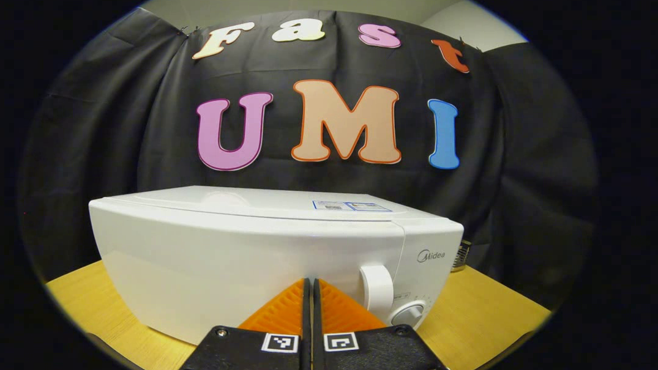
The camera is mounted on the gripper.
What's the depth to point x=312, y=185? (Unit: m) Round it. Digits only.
0.58
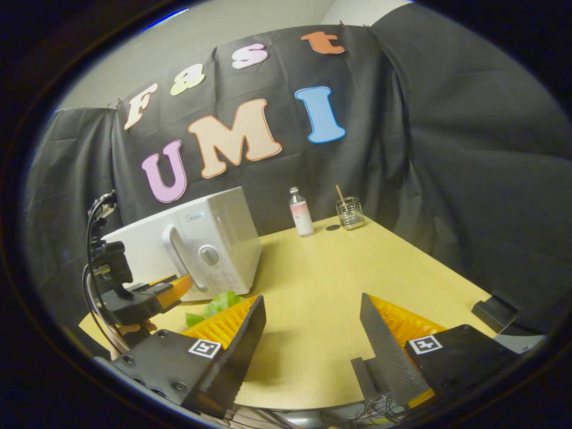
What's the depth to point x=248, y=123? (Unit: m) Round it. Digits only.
0.71
